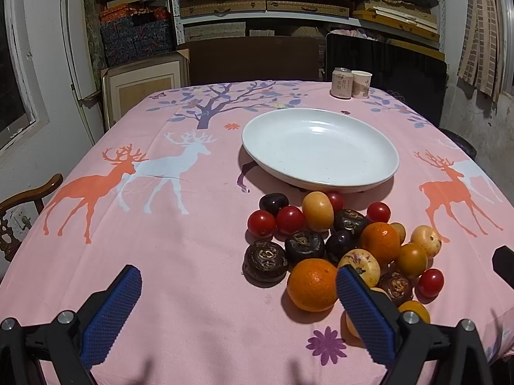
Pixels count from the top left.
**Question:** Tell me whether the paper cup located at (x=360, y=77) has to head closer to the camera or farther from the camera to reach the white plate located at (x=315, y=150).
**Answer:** closer

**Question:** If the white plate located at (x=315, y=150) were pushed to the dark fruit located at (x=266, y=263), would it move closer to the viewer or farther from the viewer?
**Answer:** closer

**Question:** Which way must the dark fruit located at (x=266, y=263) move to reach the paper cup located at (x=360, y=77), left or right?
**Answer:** right

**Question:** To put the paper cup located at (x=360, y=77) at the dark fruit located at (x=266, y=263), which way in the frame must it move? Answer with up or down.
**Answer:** down

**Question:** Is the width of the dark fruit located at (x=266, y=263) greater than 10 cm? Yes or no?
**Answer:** no

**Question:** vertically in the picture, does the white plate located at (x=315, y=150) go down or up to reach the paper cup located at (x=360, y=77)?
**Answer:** up

